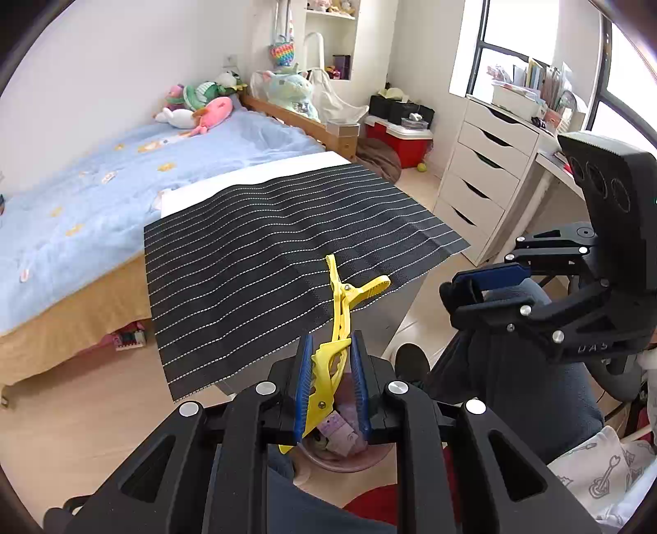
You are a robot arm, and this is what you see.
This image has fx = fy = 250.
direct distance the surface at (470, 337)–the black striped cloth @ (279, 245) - 11.5 inches
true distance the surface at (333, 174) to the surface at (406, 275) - 10.3 inches
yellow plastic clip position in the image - (338, 324)
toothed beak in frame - 0
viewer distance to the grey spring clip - Grey spring clip not visible
